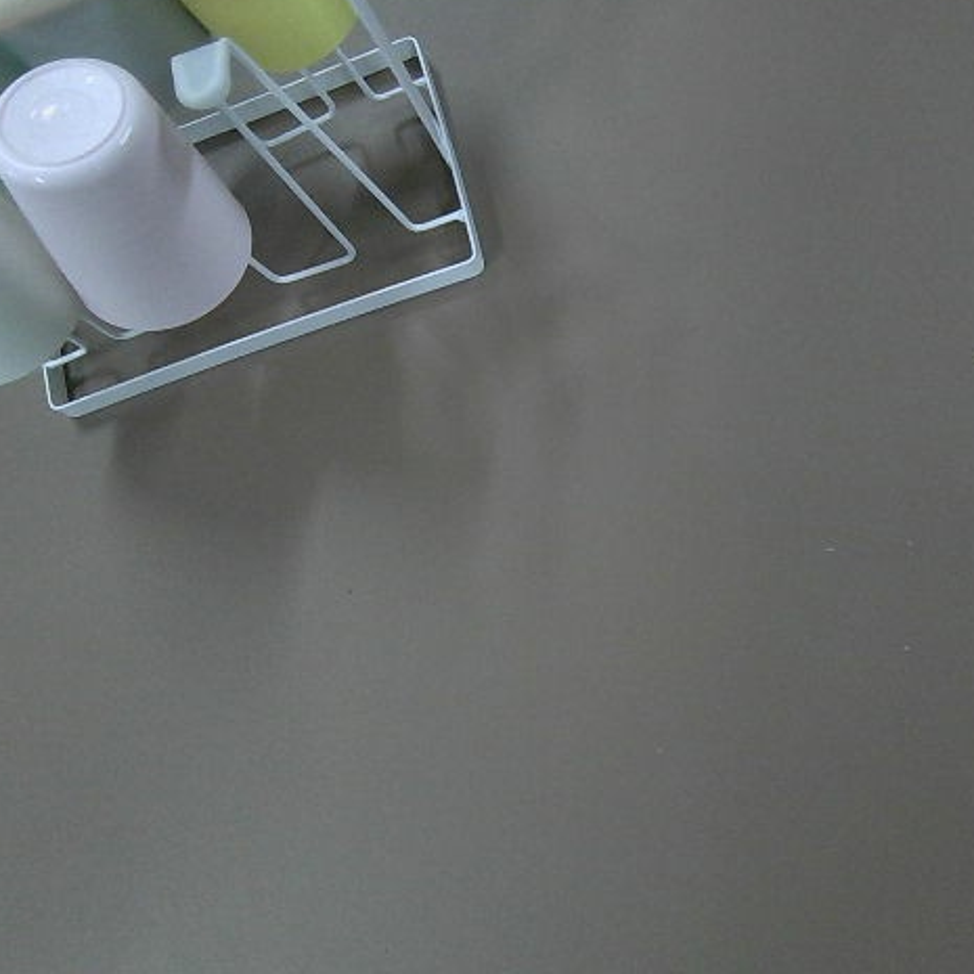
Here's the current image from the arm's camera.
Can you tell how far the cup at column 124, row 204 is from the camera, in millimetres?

approx. 344 millimetres

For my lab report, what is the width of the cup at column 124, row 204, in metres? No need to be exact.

approx. 0.06 metres

